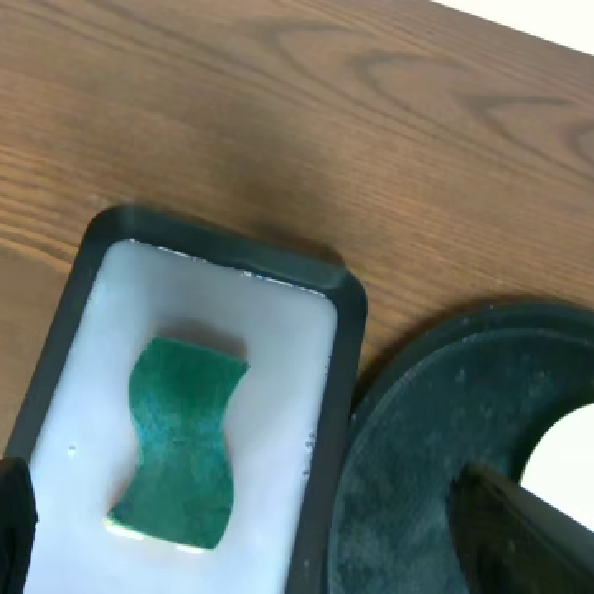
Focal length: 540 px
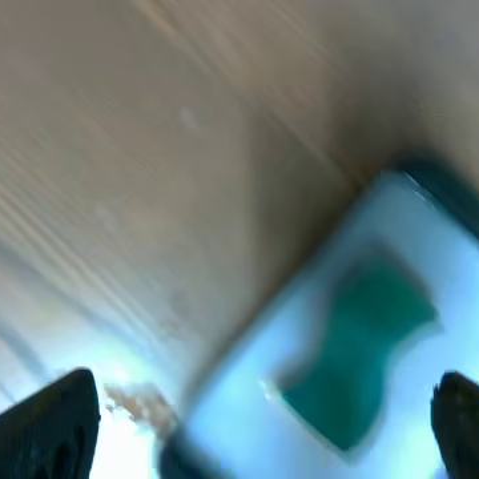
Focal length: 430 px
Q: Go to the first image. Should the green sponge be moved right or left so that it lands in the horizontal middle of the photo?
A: right
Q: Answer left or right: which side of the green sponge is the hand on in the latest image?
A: left
